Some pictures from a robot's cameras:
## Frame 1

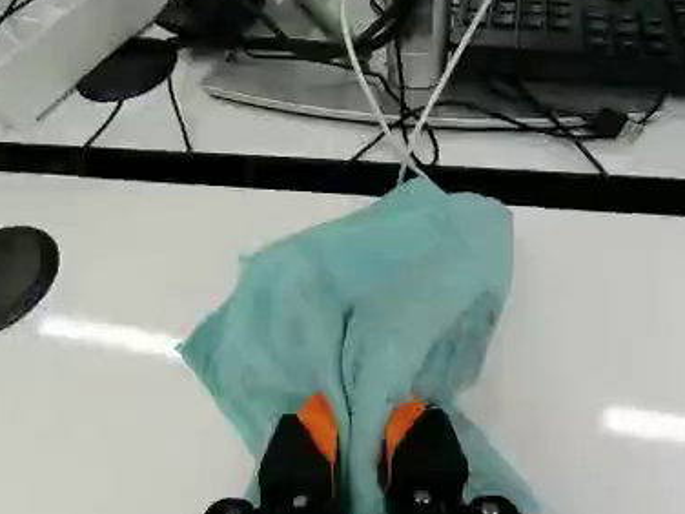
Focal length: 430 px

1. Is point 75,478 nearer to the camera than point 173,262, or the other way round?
Point 75,478.
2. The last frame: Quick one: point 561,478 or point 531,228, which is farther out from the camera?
Point 531,228.
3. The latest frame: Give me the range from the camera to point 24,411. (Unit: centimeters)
About 24.0 centimeters.
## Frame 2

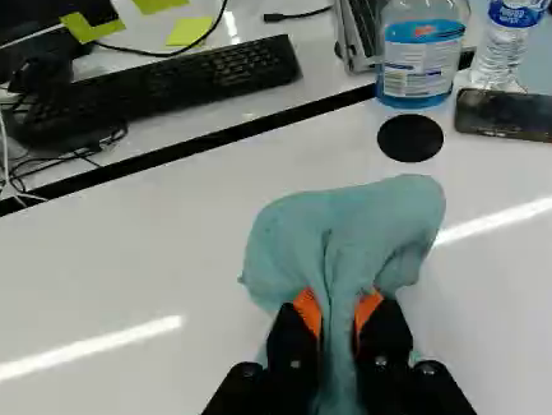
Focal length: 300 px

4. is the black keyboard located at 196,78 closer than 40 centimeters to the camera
No.
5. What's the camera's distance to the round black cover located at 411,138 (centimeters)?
About 40.7 centimeters.
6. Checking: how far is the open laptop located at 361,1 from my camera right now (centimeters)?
About 57.0 centimeters.
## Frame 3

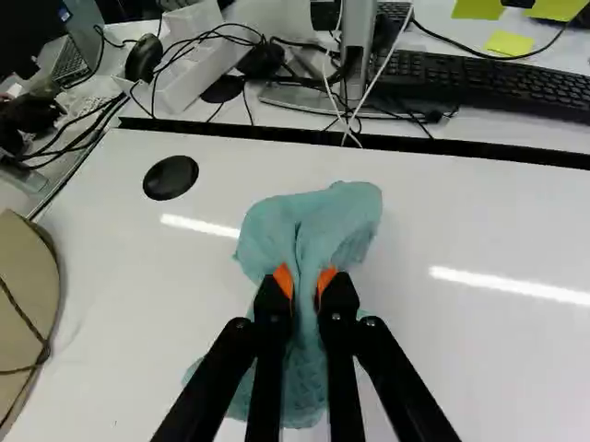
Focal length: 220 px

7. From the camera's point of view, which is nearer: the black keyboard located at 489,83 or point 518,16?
The black keyboard located at 489,83.
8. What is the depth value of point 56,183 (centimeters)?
About 38.2 centimeters.
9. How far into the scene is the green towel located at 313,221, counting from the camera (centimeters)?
About 15.2 centimeters.
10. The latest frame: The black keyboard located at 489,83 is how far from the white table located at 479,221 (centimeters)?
About 23.8 centimeters.
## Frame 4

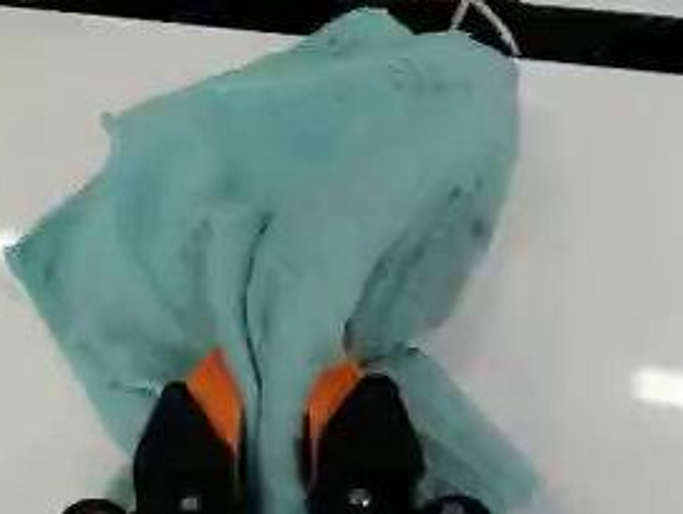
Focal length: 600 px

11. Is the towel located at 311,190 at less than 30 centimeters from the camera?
Yes.
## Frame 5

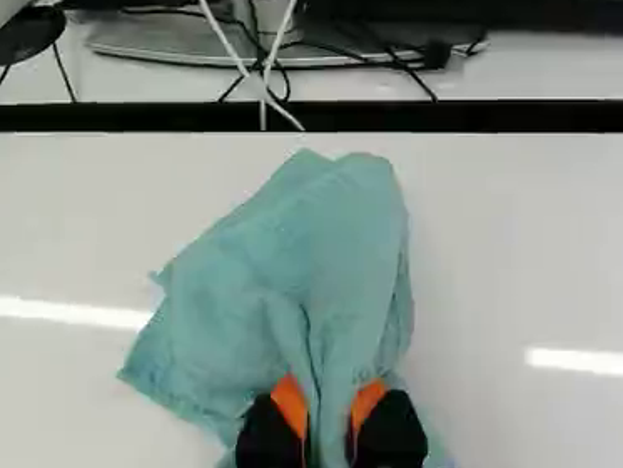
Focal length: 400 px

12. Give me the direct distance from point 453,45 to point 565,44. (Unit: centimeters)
About 9.9 centimeters.
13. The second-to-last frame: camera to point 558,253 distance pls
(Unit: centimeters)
About 23.1 centimeters.
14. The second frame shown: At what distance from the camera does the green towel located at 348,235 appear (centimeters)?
About 14.5 centimeters.
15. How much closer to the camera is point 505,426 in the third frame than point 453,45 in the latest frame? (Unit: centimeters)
13.5 centimeters.
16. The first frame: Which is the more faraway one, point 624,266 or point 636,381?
Point 624,266.
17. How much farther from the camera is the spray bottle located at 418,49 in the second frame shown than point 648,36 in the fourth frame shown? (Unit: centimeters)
8.2 centimeters.
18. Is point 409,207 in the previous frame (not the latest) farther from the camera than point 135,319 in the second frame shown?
No.
